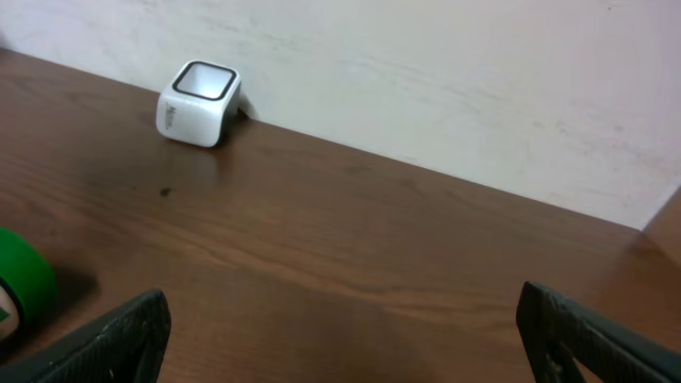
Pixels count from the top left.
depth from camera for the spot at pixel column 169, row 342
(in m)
0.242 m

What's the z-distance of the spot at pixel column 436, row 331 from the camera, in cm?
31.3 cm

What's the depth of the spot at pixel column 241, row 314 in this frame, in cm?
27.6 cm

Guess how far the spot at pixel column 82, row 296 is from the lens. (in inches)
10.0 in

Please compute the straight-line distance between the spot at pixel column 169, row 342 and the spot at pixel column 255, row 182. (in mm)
236 mm

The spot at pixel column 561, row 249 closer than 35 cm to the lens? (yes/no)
No

